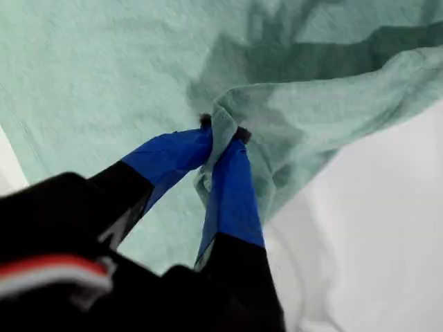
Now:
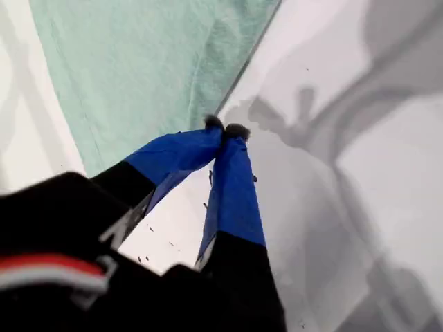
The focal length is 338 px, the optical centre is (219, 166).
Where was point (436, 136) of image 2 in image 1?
[348, 277]
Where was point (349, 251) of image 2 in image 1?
[297, 319]
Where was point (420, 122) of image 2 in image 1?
[341, 269]
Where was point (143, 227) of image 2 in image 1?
hidden
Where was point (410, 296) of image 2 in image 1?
out of view
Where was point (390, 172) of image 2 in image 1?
[323, 287]
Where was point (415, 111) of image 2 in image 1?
[339, 264]
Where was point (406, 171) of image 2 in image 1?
[332, 288]
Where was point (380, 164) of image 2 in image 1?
[318, 283]
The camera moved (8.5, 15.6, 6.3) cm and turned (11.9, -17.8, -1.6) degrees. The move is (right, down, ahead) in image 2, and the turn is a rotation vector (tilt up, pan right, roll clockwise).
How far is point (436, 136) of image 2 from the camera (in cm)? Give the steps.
Match in image 1: (348, 277)
Lens distortion: small
Corrected for the turn = (348, 277) rotated by (-11.9, 17.8, 1.6) degrees = (510, 404)
Parallax in y = 404 − 136 = 268 px
Pixels from centre = 404 − 166 = 238 px
Depth = (focal length × move down − pixels from centre × move ahead) / parallax = (338 × 15.6 − 238 × 6.3) / 268 = (5272.8 − 1499.4) / 268 = 3773.4 / 268 = 14.1 cm
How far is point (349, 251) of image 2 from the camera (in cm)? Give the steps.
Match in image 1: (297, 319)
Lens distortion: small
Corrected for the turn = (297, 319) rotated by (-11.9, 17.8, 1.6) degrees = (436, 451)
Parallax in y = 451 − 251 = 200 px
Pixels from centre = 451 − 166 = 285 px
Depth = (focal length × move down − pixels from centre × move ahead) / parallax = (338 × 15.6 − 285 × 6.3) / 200 = (5272.8 − 1795.5) / 200 = 3477.3 / 200 = 17.4 cm
